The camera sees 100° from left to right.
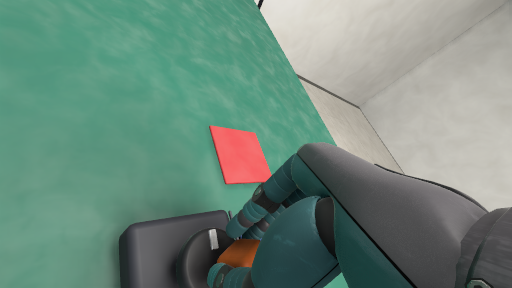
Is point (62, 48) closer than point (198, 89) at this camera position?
Yes

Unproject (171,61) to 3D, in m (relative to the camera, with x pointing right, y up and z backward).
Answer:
(-0.145, 0.141, -0.372)

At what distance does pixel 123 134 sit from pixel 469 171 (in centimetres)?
519.1

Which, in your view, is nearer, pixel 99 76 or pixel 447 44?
pixel 99 76

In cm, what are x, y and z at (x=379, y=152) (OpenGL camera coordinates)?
(230.3, -15.9, -404.7)

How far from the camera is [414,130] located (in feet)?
14.223

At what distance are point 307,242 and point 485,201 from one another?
5.206 meters

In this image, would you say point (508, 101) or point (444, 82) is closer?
point (508, 101)

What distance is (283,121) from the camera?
0.518 metres

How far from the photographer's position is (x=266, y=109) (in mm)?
496

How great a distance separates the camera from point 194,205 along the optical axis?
253mm

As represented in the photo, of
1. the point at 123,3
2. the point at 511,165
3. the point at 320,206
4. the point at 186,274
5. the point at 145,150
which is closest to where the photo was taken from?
the point at 320,206

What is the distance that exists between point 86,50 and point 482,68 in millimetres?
5483

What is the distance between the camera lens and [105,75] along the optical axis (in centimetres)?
27.3

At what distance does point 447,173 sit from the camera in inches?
154.69

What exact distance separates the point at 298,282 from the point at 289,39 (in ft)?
10.080

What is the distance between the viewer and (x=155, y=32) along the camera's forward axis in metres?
0.387

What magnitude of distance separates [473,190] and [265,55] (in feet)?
15.871

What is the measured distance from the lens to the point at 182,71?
0.376m

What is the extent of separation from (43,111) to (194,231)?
184 mm

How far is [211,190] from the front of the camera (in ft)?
0.918

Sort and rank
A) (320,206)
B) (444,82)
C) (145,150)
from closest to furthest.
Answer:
(320,206)
(145,150)
(444,82)

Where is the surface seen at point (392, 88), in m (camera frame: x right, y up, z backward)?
(2.942, 1.196, -4.677)
